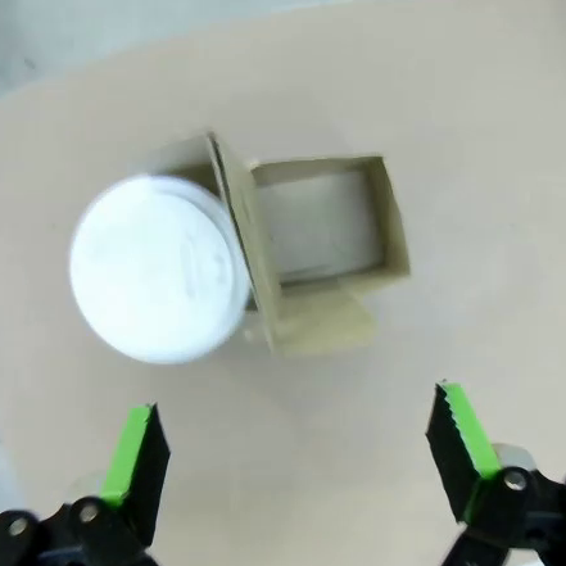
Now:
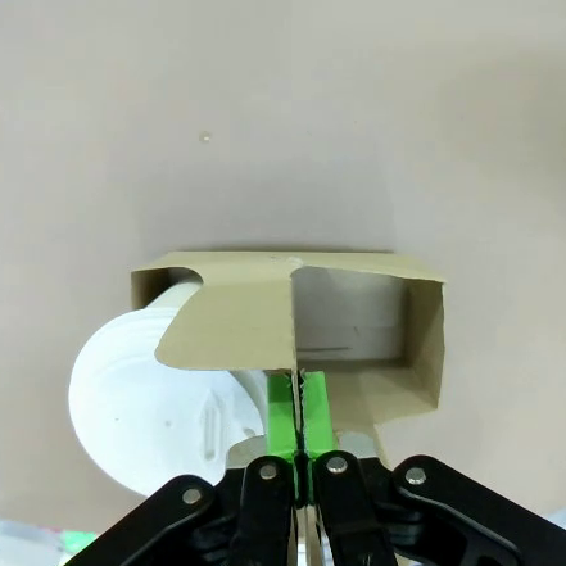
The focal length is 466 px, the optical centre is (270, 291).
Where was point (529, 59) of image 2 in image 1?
out of view
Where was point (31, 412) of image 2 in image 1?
[371, 514]
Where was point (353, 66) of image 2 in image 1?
out of view
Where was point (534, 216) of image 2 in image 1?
out of view
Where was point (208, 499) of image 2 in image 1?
on the gripper
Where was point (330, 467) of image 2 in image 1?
on the gripper
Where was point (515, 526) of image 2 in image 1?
on the gripper
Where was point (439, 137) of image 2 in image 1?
out of view
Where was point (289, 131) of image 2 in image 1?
out of view
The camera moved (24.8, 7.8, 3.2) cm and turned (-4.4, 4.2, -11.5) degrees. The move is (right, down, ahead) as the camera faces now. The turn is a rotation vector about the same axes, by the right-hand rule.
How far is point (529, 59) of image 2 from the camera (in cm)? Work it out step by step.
Same point in image 1: out of view, so can't triangulate
Estimated depth ≈ 33.3 cm
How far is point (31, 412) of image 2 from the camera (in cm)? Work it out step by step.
Same point in image 1: (371, 514)
Lens distortion: too large to triangulate
Estimated depth ≈ 38.6 cm
